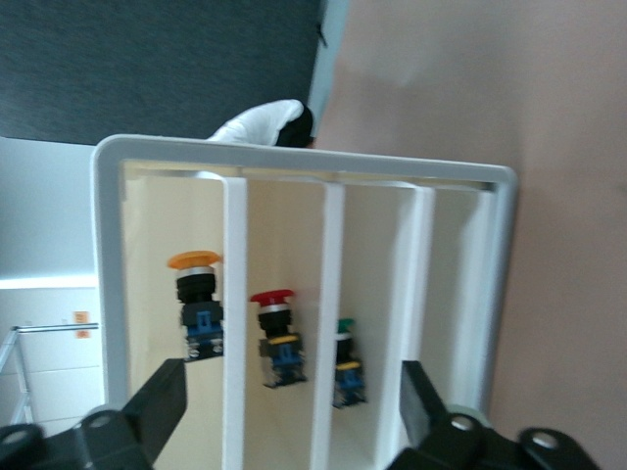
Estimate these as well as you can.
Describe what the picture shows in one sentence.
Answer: A robot gripper is in front of a pale divided bin holding push-button switches with orange, red and green caps, one in each of three compartments.
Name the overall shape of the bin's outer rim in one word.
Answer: Rectangular
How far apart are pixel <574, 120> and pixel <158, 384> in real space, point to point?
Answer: Between pixel <574, 120> and pixel <158, 384>, the distance is 294 millimetres.
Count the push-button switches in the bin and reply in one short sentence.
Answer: There are three push-button switches in the bin.
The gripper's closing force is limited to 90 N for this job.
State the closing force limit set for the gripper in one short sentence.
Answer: The gripper's closing force limit is 90 N.
